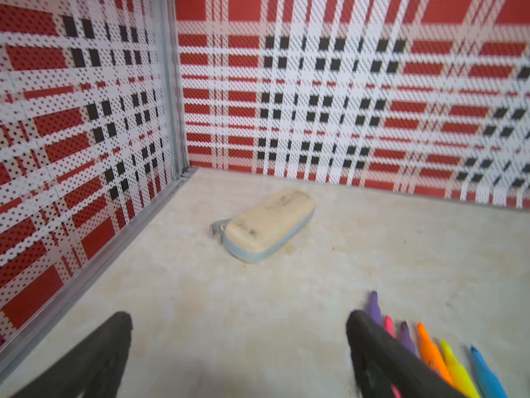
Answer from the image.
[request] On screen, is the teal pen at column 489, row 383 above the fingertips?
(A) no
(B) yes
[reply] (A) no
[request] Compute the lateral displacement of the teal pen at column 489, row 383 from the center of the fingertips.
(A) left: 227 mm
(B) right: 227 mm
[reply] (B) right: 227 mm
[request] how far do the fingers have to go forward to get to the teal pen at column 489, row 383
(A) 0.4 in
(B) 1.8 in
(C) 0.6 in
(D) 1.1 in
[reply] (B) 1.8 in
